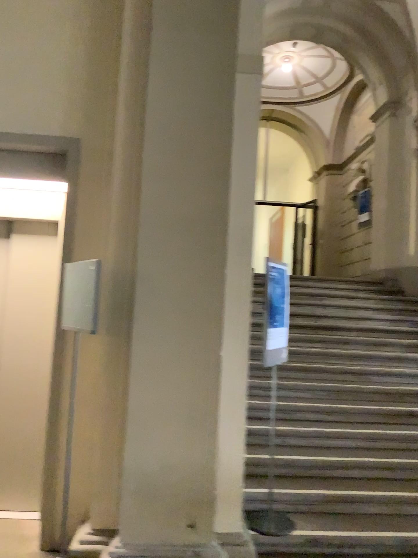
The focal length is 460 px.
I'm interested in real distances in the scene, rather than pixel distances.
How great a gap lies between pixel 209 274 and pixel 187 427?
885mm

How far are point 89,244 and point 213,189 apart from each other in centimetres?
94

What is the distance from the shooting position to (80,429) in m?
3.01

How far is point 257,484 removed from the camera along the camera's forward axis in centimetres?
344

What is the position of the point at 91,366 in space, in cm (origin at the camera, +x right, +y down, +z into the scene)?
(-76, 61, 302)

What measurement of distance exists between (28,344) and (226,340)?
1.69 metres

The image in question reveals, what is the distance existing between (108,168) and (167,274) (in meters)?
0.92

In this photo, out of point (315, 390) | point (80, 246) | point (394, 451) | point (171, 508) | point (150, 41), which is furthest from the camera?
point (315, 390)

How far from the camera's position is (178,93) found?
2.81 meters

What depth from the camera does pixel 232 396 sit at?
9.14 ft

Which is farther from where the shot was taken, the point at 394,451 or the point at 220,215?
the point at 394,451

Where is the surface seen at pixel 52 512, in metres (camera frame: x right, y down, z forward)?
(-0.90, 1.38, 2.67)

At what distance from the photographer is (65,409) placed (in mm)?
2736

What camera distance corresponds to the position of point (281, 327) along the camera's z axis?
3.31 m

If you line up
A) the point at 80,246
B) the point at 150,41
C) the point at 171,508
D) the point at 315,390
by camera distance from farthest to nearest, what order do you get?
the point at 315,390
the point at 80,246
the point at 150,41
the point at 171,508

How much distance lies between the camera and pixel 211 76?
283 centimetres

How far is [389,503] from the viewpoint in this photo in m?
3.41

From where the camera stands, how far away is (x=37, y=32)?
127 inches

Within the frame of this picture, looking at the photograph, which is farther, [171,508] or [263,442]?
[263,442]

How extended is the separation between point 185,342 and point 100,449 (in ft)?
2.78

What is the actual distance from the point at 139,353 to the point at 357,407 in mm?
2750

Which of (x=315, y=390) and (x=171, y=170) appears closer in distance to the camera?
(x=171, y=170)

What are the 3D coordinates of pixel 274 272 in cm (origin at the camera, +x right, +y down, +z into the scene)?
(46, 0, 325)
